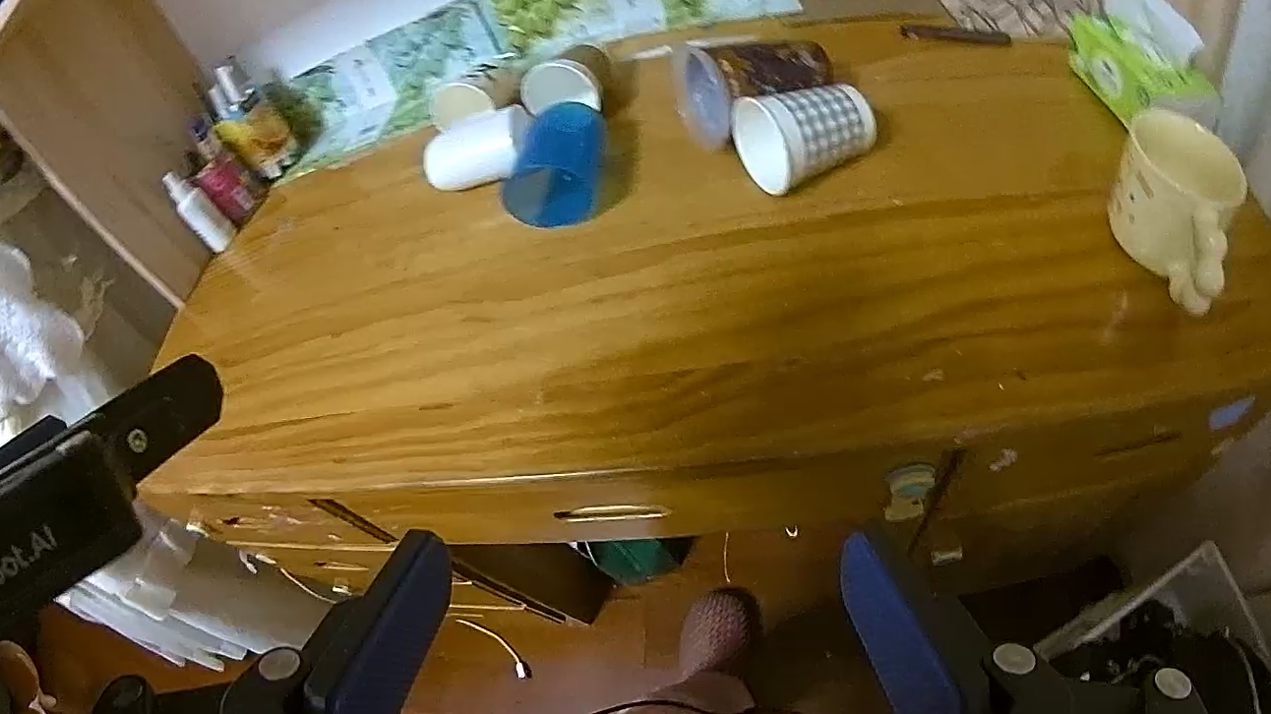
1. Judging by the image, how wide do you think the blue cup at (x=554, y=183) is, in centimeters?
6.3 cm.
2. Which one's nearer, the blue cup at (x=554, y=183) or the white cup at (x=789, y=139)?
The white cup.
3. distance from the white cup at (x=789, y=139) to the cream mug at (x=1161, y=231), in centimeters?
25.9 cm.
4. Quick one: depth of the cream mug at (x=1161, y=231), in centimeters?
27.4 cm.
